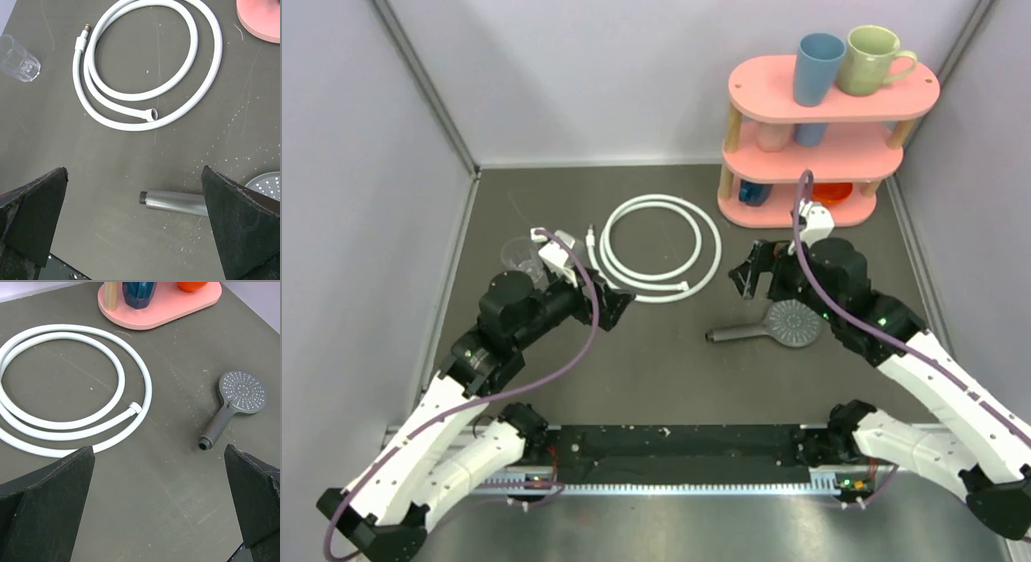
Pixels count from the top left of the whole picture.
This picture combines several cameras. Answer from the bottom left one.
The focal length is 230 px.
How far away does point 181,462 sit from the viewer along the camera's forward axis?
0.43m

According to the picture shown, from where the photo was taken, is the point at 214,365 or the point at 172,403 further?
the point at 214,365

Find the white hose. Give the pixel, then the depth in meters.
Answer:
(63,329), 0.521 meters

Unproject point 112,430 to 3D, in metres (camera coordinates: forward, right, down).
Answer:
(0.434, -0.051, 0.017)

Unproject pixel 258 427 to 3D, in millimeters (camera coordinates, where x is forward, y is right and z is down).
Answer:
(495, 267, 11)

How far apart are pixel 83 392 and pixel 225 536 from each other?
376mm

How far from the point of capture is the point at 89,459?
0.14 meters

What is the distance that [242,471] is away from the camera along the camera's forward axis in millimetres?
112

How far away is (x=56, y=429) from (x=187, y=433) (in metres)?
0.25

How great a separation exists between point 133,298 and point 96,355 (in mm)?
164

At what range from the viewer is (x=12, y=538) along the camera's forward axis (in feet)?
0.23

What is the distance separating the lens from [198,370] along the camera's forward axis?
0.54m

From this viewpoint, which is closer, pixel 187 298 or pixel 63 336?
pixel 63 336

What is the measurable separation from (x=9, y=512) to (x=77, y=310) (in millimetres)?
594

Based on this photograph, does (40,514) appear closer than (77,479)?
Yes

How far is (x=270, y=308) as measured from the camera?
69.7 cm

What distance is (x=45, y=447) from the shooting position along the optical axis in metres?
0.41

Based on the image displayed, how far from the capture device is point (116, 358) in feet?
1.65
